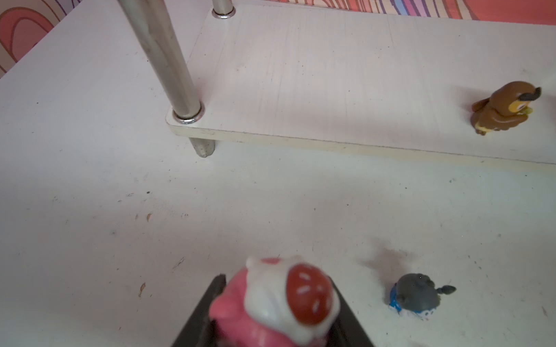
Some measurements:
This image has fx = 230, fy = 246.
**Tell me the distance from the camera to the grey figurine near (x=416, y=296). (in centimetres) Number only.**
18.4

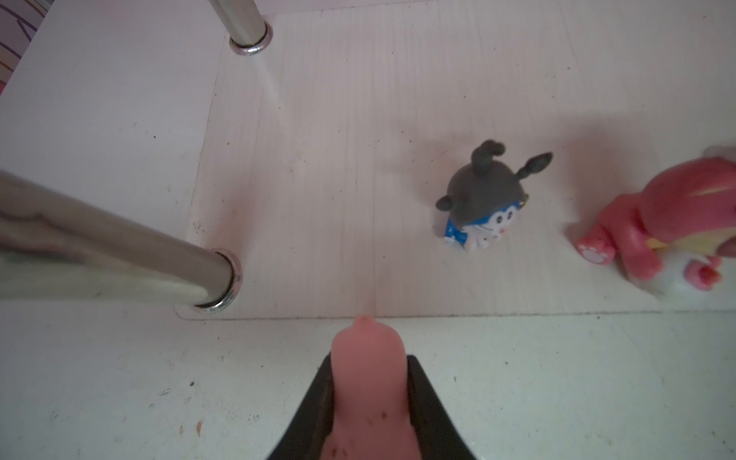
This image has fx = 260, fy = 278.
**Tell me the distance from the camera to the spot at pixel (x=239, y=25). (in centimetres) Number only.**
16.4

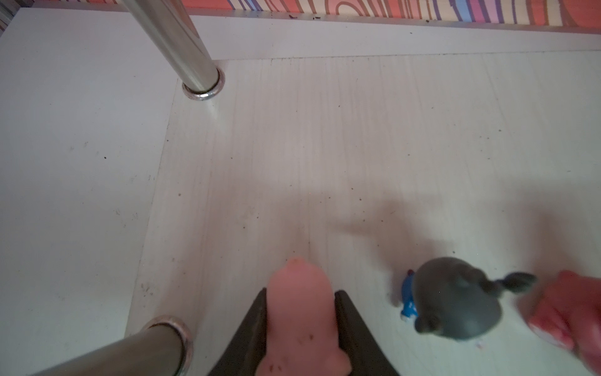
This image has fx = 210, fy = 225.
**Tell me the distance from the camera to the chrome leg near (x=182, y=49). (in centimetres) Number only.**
12.1

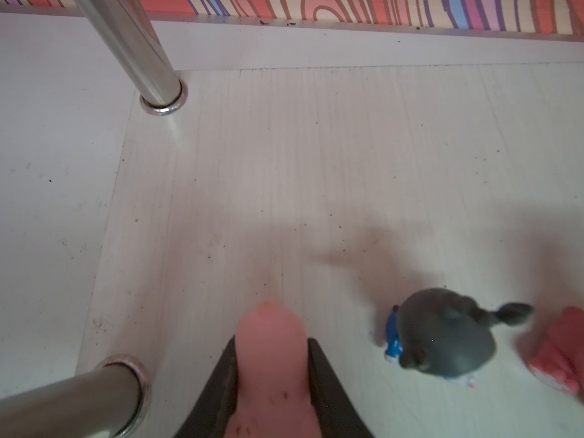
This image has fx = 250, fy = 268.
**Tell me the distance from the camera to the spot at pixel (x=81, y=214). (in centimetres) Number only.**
19.3

